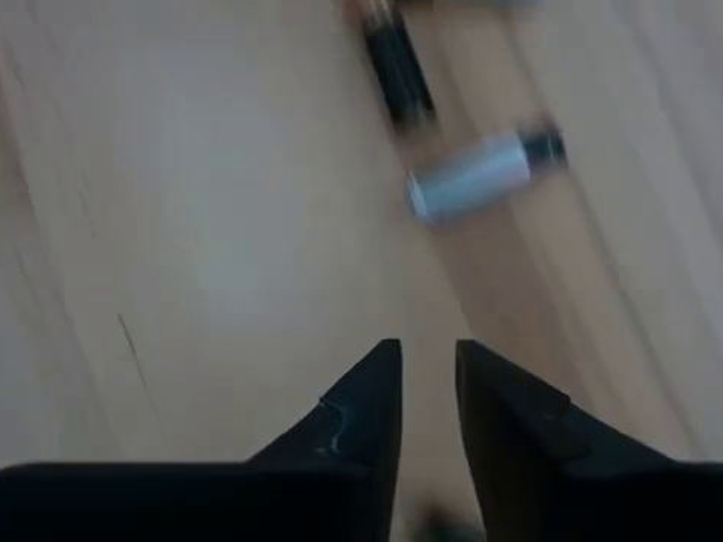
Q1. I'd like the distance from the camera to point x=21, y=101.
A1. 15.5 cm

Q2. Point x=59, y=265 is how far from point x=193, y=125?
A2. 5.9 cm

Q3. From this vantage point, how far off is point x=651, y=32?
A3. 15.5 cm

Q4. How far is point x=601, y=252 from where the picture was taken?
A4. 14.9 cm

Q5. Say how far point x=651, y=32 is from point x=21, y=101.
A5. 20.2 cm

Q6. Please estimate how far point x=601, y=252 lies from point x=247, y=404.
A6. 11.8 cm

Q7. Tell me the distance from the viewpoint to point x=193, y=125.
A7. 15.4 cm

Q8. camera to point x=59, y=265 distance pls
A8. 15.1 cm

